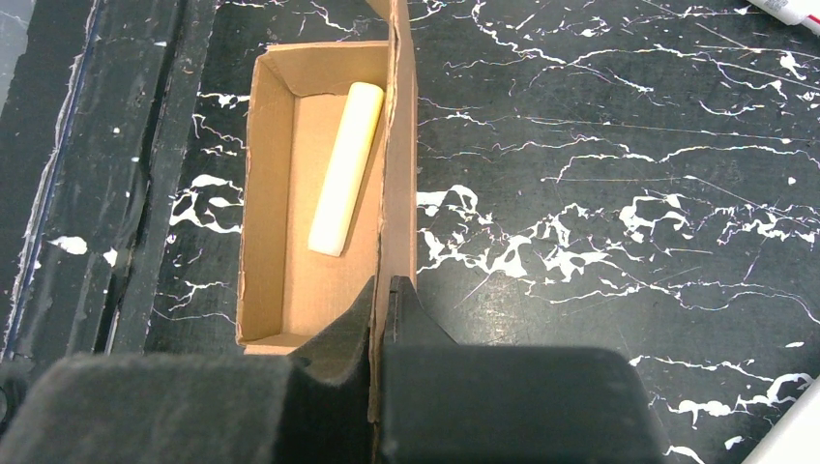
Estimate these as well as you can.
Camera distance of the white stick at x=366, y=96 in centimetres? A rough figure will do. Answer: 28
Camera distance of the paper box at x=300, y=285 in centimetres? A rough figure will do. Answer: 28
Next: overall length of the white stick at x=366, y=96. Measure in centimetres. A rough figure will do. Answer: 11
Please work out how wide the white stick at x=366, y=96 is. Measure in centimetres. A rough figure will do. Answer: 2
